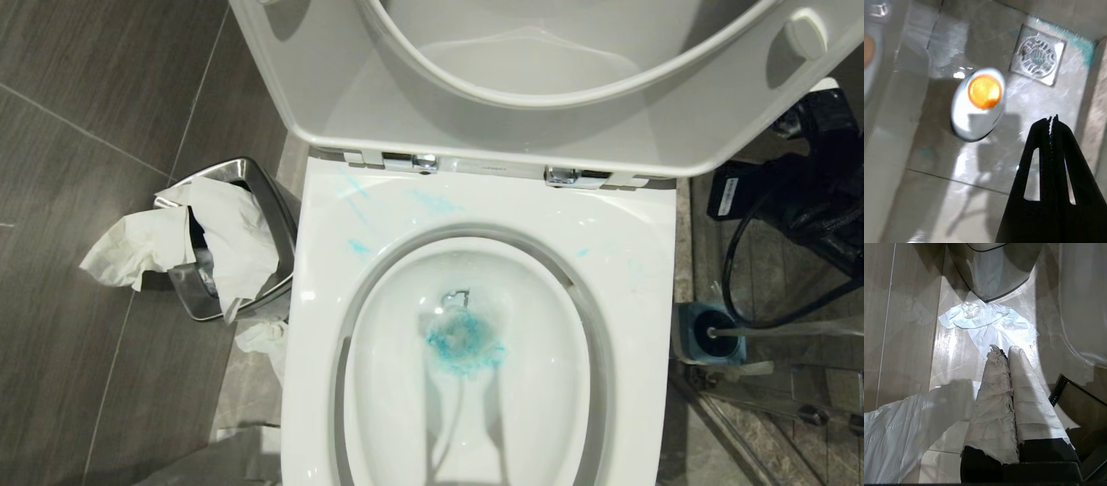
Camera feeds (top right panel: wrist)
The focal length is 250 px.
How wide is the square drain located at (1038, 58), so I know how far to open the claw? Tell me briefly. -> Somewhere near 4.0 in.
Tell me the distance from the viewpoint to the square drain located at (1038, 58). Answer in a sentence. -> The square drain located at (1038, 58) sits about 21.0 in away.
